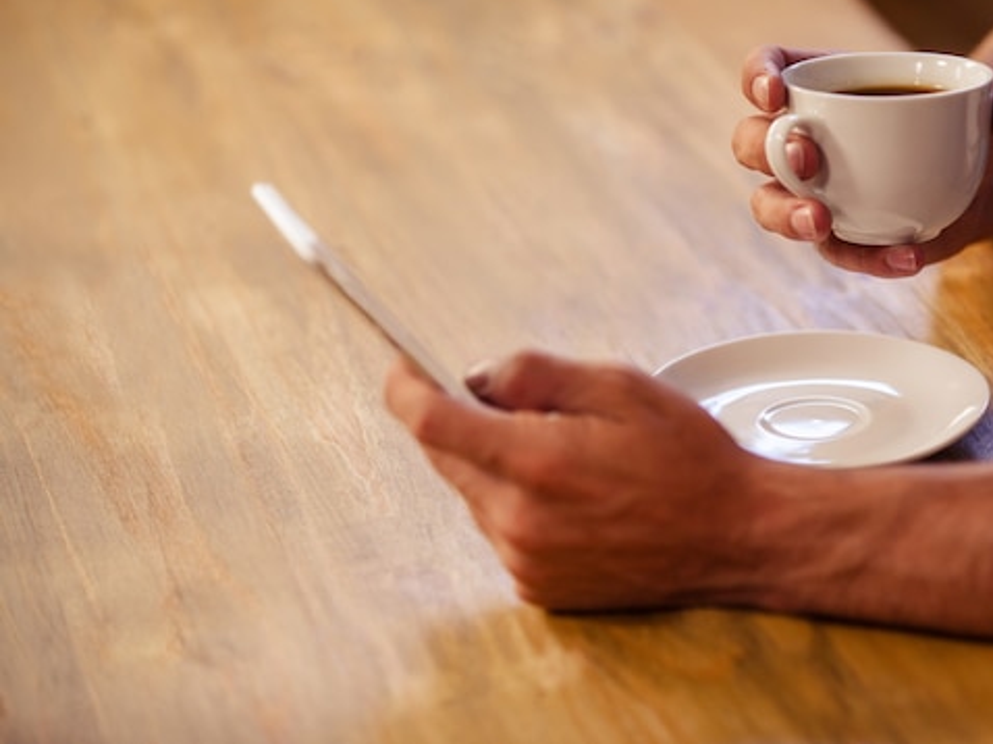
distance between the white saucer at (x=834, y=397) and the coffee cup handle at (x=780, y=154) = 0.4 ft
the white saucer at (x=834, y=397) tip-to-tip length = 0.5 ft
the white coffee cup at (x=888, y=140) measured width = 0.3 ft
